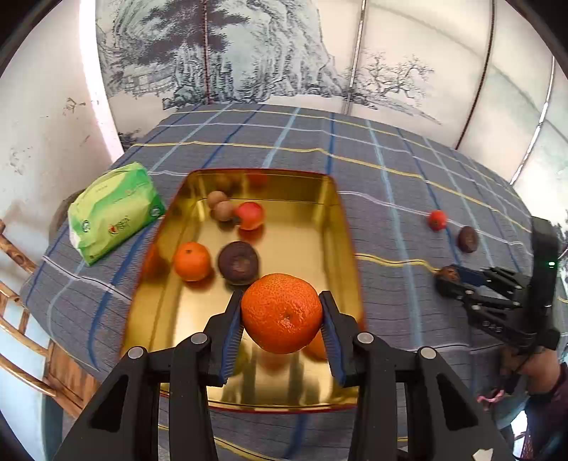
What distance is there between the point at (x=320, y=241) and the green tissue pack at (x=114, y=213), in inches?
9.7
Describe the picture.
A black gripper holds an orange fruit over a golden box with more fruit in it, on a table with a striped blue-grey cloth, while another black gripper is seen at the right.
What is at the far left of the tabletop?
It is a green and white plastic packet.
Which is the far one, the spot at pixel (x=163, y=136) or the point at (x=320, y=241)?
spot at pixel (x=163, y=136)
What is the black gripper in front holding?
The black gripper in front is holding a round orange fruit.
